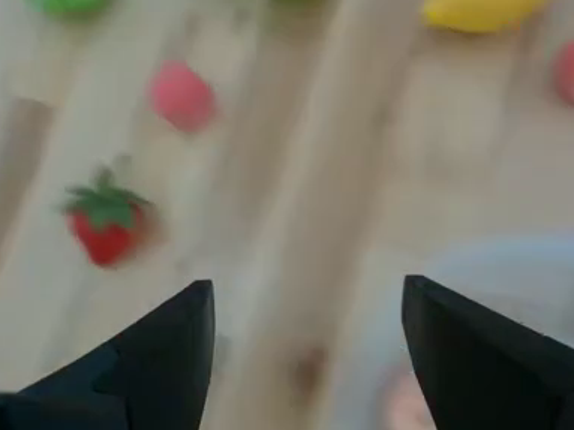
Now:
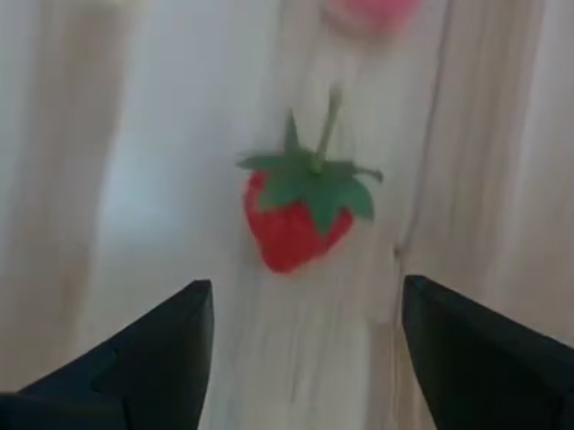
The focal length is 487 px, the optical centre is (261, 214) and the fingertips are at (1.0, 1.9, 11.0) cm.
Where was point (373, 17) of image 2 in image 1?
[169, 116]
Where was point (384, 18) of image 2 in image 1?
[174, 117]
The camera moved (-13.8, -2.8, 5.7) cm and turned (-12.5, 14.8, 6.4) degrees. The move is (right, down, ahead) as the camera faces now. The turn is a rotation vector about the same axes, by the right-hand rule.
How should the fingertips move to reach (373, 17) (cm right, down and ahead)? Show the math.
Match in image 1: (169, 116)
Lens distortion: small
Corrected for the turn = (169, 116) rotated by (12.5, -14.8, -6.4) degrees = (-4, 3)
Disparity in x = -4 - 373 = -377 px
Pixels from centre = -4 - 261 = -265 px
Depth = (focal length * move right - pixels from centre * move ahead) / disparity = (487 * (-13.8) - (-265) * 5.7) / (-377) = (-6720.6 - (-1510.5)) / (-377) = -5210.1 / (-377) = 13.8 cm
Right of the camera = (x - centre x) * depth / focal length = (373 - 261) * 13.8 / 487 = 3.2 cm
Down from the camera = (y - centre y) * depth / focal length = (17 - 214) * 13.8 / 487 = -5.6 cm
Offset = (right, down, depth) - fingertips = (3.2, -5.6, 13.8) - (1.0, 1.9, 11.0) = (2.2, -7.5, 2.8) cm
Between the fingers? no
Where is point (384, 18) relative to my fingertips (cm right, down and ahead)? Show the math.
Match in image 1: (174, 117)
Lens distortion: small
Corrected for the turn = (174, 117) rotated by (12.5, -14.8, -6.4) degrees = (3, 4)
Disparity in x = 3 - 384 = -381 px
Pixels from centre = 3 - 261 = -258 px
Depth = (focal length * move right - pixels from centre * move ahead) / disparity = (487 * (-13.8) - (-258) * 5.7) / (-381) = (-6720.6 - (-1470.6)) / (-381) = -5250 / (-381) = 13.8 cm
Right of the camera = (x - centre x) * depth / focal length = (384 - 261) * 13.8 / 487 = 3.5 cm
Down from the camera = (y - centre y) * depth / focal length = (18 - 214) * 13.8 / 487 = -5.6 cm
Offset = (right, down, depth) - fingertips = (3.5, -5.6, 13.8) - (1.0, 1.9, 11.0) = (2.5, -7.5, 2.8) cm
Between the fingers? no
